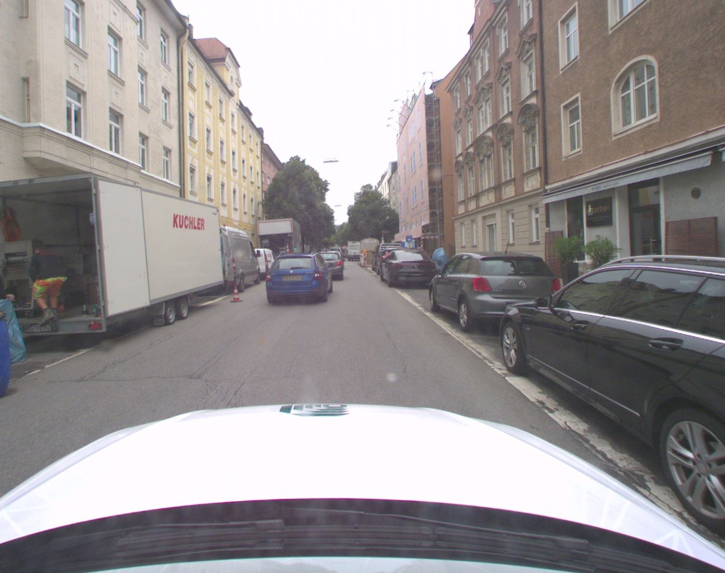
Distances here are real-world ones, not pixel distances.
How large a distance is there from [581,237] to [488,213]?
31.1 feet

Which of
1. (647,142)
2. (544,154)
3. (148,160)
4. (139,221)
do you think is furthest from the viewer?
(148,160)

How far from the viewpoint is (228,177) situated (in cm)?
3585

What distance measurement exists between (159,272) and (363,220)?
53731mm

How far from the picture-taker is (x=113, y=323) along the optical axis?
7.05 metres

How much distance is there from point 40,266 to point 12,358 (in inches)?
86.6

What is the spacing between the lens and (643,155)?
1273 centimetres

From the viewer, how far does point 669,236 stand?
40.3ft

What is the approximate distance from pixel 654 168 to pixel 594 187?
2.80 metres

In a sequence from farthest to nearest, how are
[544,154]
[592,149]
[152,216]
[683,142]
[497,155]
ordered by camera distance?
[497,155] → [544,154] → [592,149] → [683,142] → [152,216]

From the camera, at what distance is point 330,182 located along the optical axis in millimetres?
76902

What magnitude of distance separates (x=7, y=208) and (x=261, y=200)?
45683mm

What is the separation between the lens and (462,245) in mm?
32301

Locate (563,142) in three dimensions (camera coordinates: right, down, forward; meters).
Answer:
(7.83, -5.68, 17.15)

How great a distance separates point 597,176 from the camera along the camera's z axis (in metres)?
15.2

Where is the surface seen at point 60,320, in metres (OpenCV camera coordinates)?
(-4.93, 0.56, 6.20)

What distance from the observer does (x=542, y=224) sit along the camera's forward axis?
1941 centimetres

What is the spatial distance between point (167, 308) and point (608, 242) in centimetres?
1404

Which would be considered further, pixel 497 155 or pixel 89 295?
pixel 497 155

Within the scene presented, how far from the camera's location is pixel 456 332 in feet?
25.6

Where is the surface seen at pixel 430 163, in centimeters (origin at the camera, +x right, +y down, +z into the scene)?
(569, -1059, 3630)

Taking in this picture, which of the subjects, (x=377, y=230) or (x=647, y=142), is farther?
(x=377, y=230)

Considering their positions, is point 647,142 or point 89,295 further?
point 647,142
